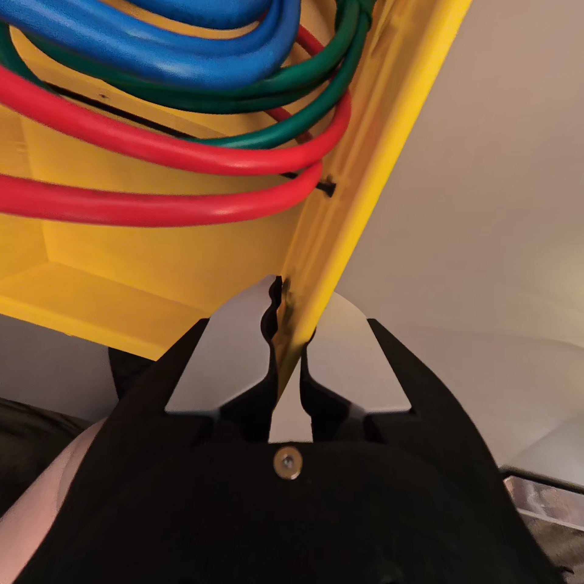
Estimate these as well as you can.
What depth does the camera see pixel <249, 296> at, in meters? 0.109 meters
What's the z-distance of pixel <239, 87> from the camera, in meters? 0.072 meters
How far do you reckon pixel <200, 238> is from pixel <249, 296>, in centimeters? 9.4 centimeters
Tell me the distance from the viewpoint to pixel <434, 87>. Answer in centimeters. 12.8 centimeters
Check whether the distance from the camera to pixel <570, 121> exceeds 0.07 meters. yes
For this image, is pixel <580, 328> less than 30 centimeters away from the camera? yes
